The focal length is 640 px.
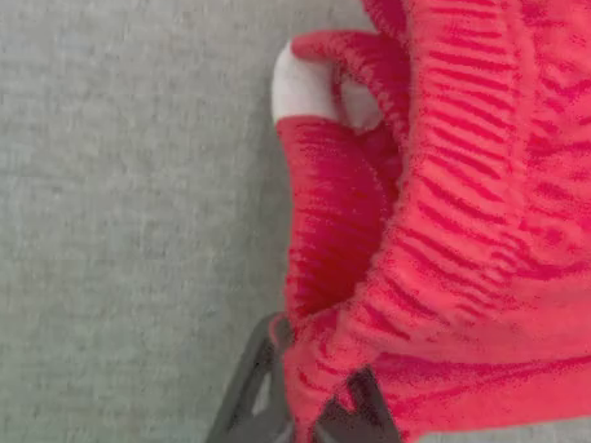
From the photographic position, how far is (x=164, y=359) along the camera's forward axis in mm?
126

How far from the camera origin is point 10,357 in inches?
4.58

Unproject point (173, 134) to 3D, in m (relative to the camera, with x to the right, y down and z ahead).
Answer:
(-0.026, -0.018, 0.136)

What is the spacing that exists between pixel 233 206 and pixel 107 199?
0.026 m

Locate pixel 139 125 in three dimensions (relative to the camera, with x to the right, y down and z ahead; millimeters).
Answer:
(-33, -20, 134)

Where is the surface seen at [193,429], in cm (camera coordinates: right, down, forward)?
(-2.1, 4.2, 12.5)

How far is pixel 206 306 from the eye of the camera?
0.131 m

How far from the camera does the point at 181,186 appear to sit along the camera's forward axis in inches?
5.30

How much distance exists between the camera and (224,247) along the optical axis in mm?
135

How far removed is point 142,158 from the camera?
13.3 centimetres

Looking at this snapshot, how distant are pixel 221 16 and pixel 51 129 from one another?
0.046m

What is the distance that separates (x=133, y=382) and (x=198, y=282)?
2.4 centimetres

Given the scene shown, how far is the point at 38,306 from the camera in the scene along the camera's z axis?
0.120m

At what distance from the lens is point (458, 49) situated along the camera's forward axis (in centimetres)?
10.3

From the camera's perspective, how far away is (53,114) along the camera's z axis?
0.422 feet
